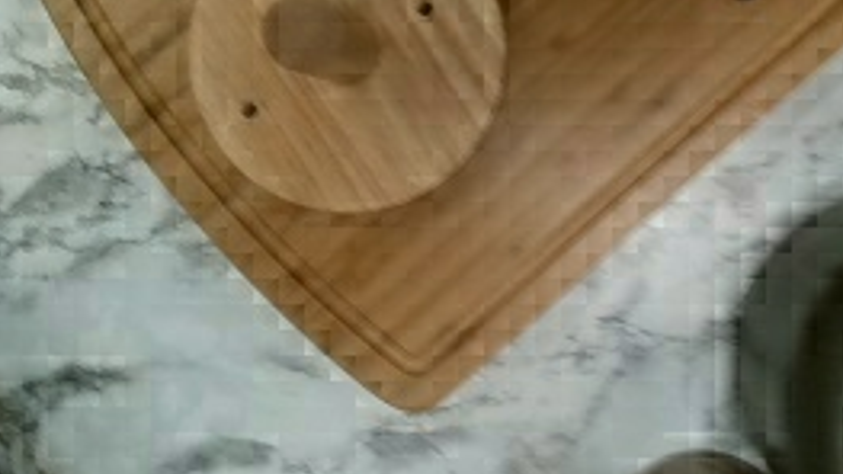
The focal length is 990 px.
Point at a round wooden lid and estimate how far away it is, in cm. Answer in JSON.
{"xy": [344, 46], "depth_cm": 38.1}
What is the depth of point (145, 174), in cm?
48.6
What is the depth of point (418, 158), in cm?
43.5
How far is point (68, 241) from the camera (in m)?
0.49
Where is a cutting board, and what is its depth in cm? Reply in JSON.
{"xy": [652, 65], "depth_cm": 45.6}
